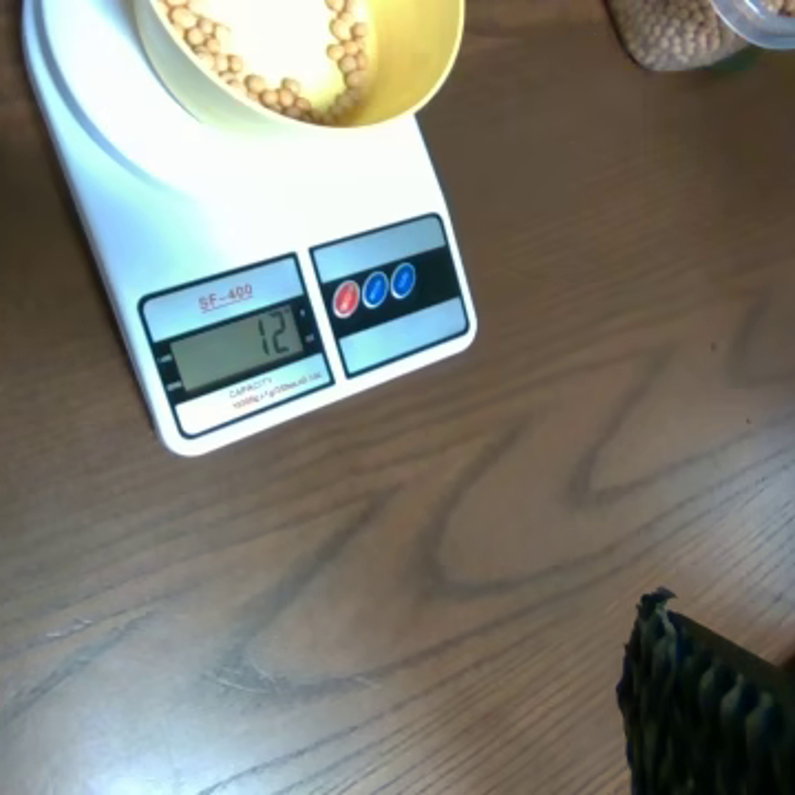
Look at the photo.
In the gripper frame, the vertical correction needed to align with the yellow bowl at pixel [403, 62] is 7 cm up.
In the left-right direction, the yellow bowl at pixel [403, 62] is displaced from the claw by 4 cm to the right.
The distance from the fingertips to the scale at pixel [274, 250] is 21 cm.
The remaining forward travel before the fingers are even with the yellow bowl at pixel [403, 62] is 23 cm.
